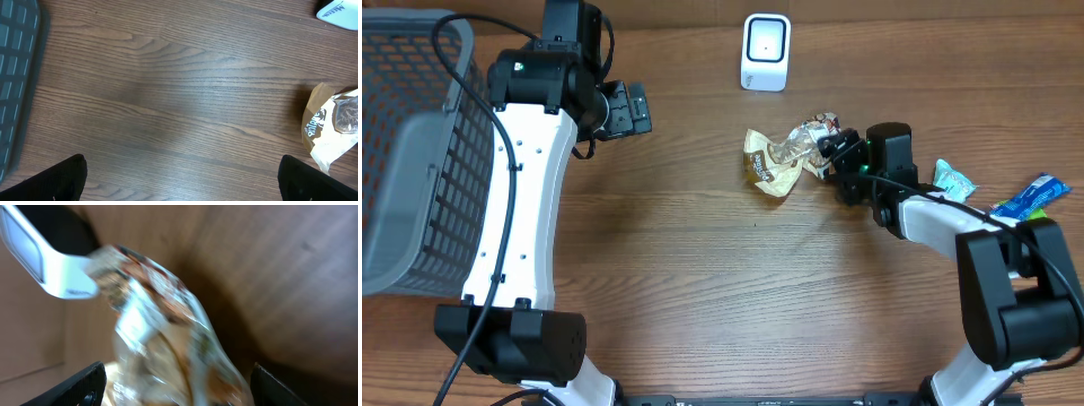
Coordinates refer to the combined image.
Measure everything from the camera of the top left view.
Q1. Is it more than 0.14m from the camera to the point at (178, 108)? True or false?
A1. true

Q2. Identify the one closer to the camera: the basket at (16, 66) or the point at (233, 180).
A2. basket at (16, 66)

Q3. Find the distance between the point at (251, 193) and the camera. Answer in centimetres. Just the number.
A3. 34.8

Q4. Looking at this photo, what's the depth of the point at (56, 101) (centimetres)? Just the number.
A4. 32.8

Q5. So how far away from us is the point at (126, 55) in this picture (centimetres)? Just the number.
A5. 32.2

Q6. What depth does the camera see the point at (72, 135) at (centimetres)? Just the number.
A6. 33.3

